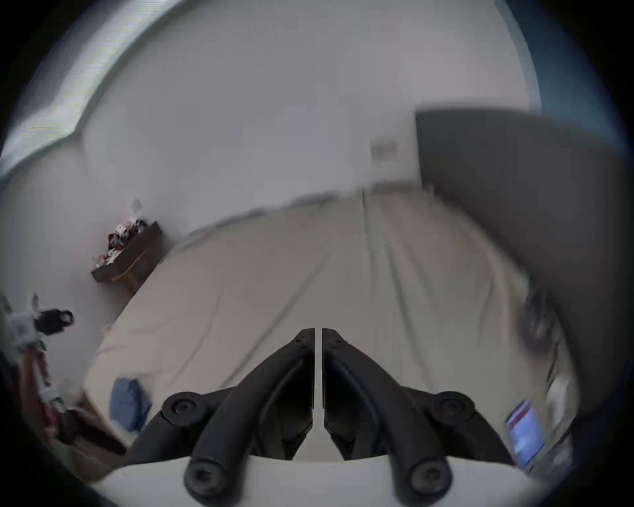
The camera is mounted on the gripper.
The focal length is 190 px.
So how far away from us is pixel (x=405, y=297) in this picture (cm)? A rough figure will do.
49 cm.
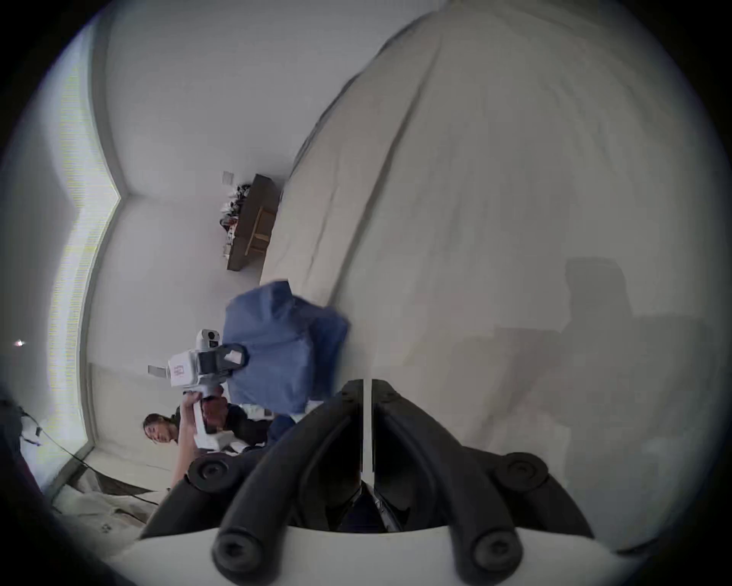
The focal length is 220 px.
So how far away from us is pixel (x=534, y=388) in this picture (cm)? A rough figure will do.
12 cm.
